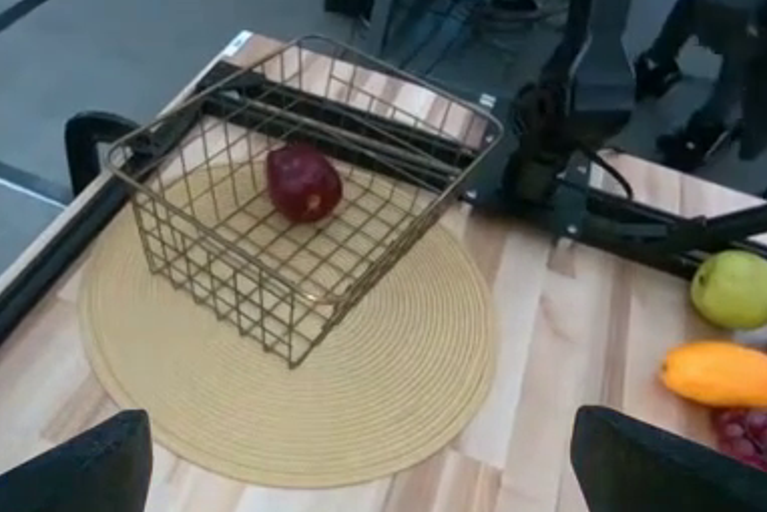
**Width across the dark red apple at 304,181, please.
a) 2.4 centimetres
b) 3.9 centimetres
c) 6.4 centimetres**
c

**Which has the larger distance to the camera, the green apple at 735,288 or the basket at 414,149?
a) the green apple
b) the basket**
b

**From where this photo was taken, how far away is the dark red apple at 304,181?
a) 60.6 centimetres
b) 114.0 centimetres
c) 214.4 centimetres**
a

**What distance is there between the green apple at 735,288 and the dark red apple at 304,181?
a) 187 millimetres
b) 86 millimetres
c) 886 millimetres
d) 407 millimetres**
d

